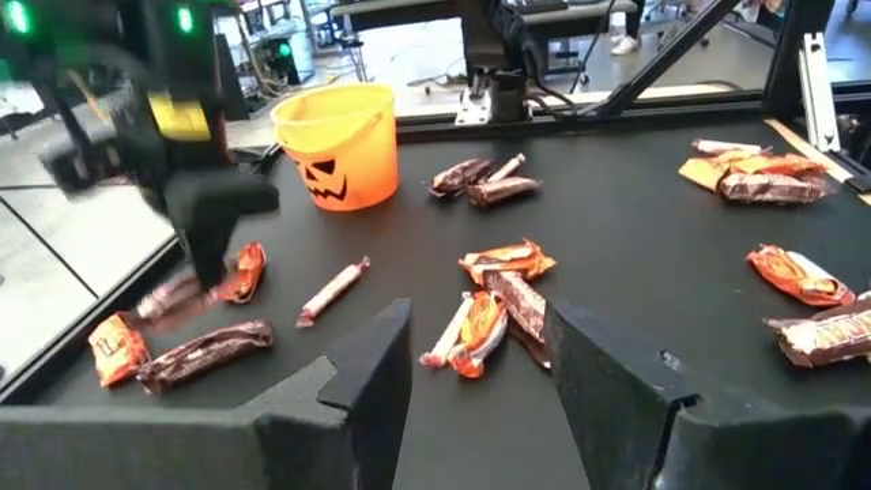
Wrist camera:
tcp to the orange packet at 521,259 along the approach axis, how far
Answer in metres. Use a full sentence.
The axial distance from the jaws to the orange packet at 521,259 is 0.26 m.
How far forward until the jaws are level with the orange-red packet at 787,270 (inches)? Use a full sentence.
For the fingertips to be even with the orange-red packet at 787,270, the arm must advance 8 in.
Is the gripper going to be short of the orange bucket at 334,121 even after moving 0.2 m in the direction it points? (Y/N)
Y
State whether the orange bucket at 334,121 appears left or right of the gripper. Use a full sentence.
To bring the tool in line with the orange bucket at 334,121, nudge it left.
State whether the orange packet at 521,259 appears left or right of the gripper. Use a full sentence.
Measured against the claw, the orange packet at 521,259 lies right.
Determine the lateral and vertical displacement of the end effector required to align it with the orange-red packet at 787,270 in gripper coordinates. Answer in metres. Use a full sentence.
To line the gripper up with the orange-red packet at 787,270 in its own frame, it should move 0.26 m to the right and 0.07 m down.
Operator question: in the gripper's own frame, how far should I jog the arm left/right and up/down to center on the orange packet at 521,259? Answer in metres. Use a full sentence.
Aligning the claw with the orange packet at 521,259 in the tool frame takes 0.06 m to the right and 0.08 m down.
